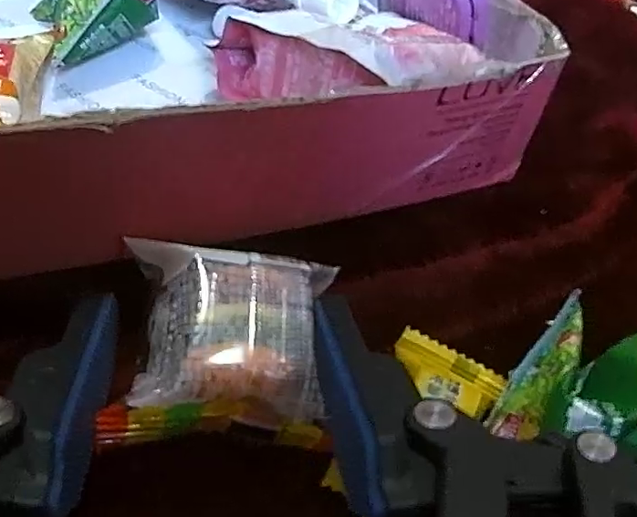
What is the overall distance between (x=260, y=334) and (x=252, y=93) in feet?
0.274

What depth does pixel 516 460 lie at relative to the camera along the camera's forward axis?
3.18 inches

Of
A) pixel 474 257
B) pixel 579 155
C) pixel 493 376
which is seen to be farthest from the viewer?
pixel 579 155

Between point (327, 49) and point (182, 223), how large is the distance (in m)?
0.057

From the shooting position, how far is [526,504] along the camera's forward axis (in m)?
0.076

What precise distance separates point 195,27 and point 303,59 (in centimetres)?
9.2

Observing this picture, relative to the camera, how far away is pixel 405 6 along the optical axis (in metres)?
0.187

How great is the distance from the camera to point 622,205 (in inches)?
7.82

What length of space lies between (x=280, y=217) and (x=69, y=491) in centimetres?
8.9

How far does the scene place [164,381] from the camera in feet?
0.340

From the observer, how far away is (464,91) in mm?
137

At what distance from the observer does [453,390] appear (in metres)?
0.136

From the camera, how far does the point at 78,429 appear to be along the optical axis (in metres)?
0.081

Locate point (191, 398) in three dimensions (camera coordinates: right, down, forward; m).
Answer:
(-0.023, 0.027, 0.104)

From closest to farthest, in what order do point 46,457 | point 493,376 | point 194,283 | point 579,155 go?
1. point 46,457
2. point 194,283
3. point 493,376
4. point 579,155

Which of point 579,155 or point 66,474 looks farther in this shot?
point 579,155

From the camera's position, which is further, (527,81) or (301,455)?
(527,81)

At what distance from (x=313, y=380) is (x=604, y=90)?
0.640 feet

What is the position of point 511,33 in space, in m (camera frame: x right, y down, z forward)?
(0.073, -0.077, 0.183)

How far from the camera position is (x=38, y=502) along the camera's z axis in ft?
0.213

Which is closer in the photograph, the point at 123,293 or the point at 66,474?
the point at 66,474

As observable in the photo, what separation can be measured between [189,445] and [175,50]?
150 mm

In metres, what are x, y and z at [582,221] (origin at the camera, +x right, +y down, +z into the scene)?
(0.098, -0.010, 0.191)
